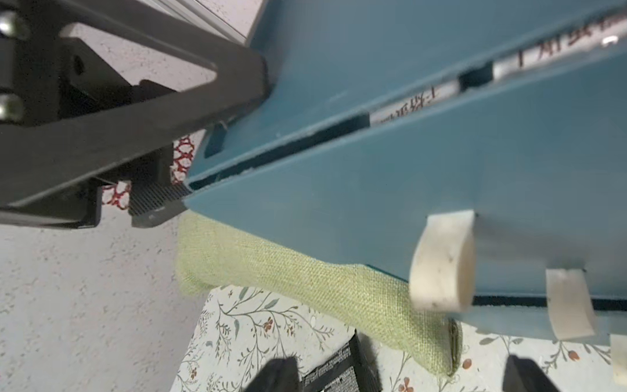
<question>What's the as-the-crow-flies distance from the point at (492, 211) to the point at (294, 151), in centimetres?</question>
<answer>approximately 5.5 centimetres</answer>
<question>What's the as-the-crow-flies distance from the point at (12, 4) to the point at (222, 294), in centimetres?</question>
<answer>approximately 54.3 centimetres</answer>
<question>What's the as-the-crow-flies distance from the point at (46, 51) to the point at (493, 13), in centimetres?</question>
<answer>approximately 12.6 centimetres</answer>
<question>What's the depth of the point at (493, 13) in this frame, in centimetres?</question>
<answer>approximately 7.3 centimetres</answer>
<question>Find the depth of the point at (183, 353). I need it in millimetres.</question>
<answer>approximately 724 millimetres</answer>
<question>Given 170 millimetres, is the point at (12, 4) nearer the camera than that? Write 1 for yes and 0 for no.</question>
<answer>1</answer>
